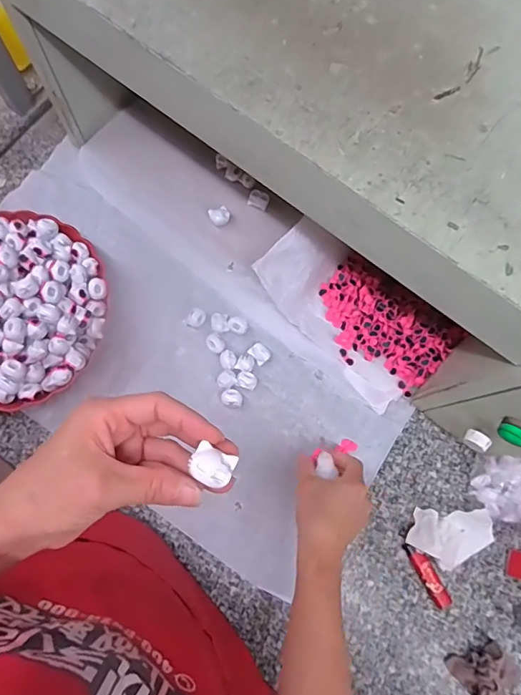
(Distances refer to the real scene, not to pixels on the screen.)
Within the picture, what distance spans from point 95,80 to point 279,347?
405 millimetres

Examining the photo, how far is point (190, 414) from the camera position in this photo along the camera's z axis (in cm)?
26.3

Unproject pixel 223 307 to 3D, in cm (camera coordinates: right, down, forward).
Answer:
(-4.9, -5.1, 59.0)

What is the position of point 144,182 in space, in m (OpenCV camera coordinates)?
(-0.157, -0.221, 0.613)

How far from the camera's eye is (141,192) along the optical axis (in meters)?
0.614

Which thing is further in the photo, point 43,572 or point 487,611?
point 487,611

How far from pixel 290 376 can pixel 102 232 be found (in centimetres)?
31.7

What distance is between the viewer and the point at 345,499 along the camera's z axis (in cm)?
45.3

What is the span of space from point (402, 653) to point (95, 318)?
52.1 centimetres

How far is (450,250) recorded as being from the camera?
32.1 centimetres

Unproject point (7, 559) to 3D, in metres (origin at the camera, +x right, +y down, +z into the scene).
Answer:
(-0.141, 0.118, 0.245)

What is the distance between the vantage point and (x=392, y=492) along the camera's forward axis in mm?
562

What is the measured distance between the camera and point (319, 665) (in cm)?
36.1

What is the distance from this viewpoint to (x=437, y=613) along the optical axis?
0.533m

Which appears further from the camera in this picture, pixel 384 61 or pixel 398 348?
pixel 398 348

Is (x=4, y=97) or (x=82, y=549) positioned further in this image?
(x=4, y=97)

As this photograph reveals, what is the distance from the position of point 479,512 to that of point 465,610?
0.367ft

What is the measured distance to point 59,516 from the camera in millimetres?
230

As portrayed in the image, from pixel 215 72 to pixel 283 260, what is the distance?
0.760ft

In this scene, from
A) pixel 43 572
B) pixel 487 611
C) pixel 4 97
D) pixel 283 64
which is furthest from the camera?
pixel 4 97

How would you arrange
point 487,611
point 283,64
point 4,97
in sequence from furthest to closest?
point 4,97
point 487,611
point 283,64

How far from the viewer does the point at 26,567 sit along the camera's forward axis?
0.305m

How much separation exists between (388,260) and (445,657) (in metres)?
0.461
